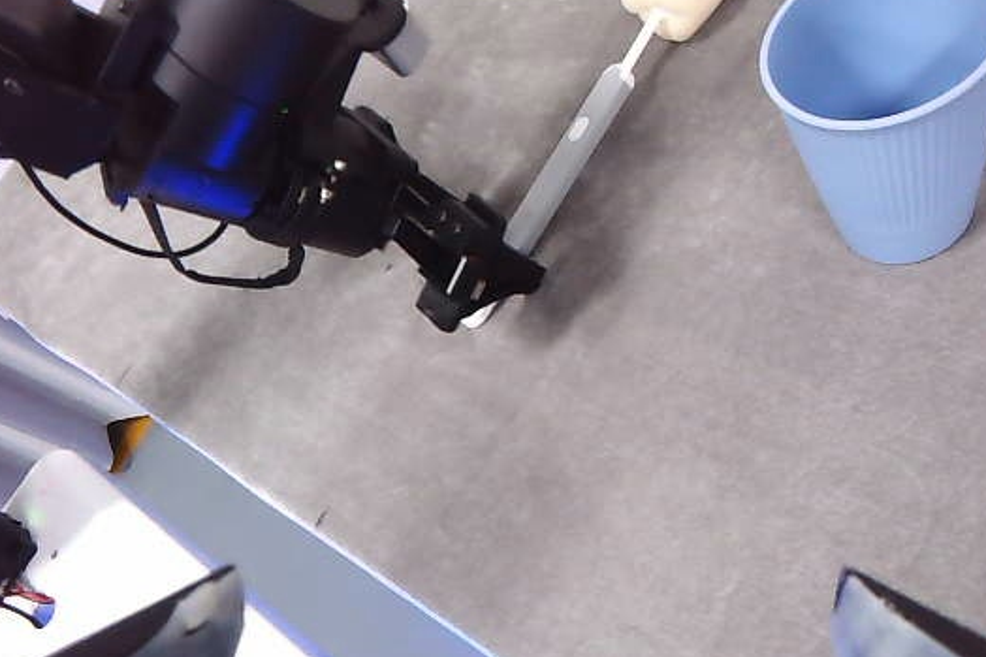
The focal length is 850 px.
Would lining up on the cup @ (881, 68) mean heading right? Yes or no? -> yes
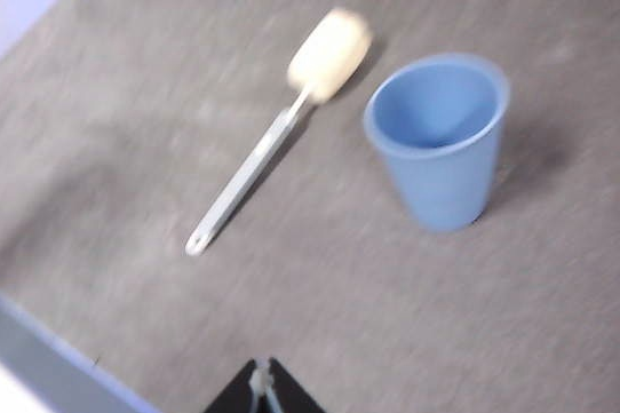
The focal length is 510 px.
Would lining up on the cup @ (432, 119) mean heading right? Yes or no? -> yes
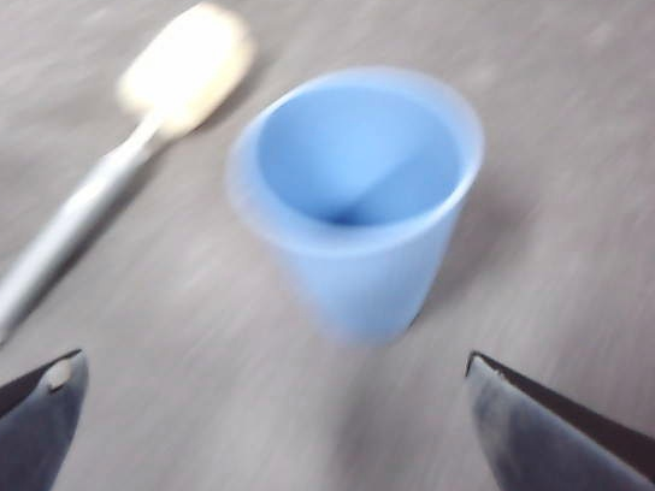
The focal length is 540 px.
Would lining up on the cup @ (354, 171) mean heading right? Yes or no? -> yes
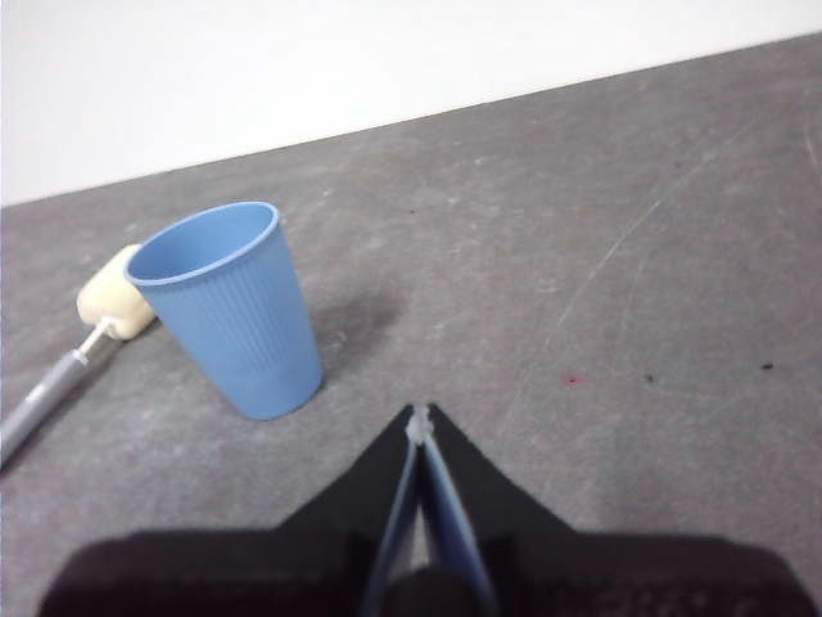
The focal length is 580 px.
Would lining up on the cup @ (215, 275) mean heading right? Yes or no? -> no
